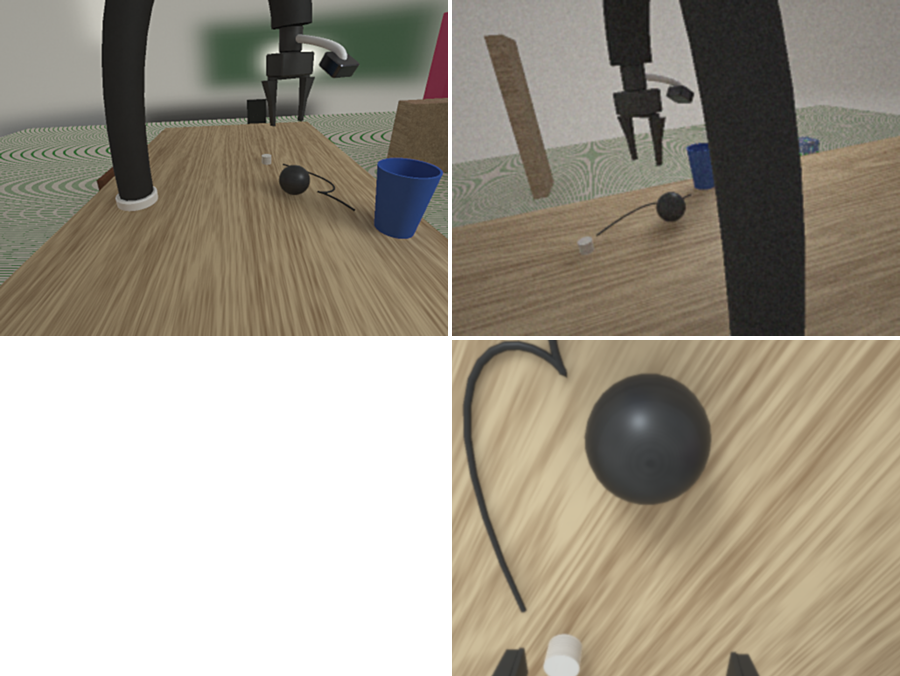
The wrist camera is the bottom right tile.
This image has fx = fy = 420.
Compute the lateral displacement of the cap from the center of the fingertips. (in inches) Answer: 2.1 left
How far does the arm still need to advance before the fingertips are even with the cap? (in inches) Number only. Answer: 5.0
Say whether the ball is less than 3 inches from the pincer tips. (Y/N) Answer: N
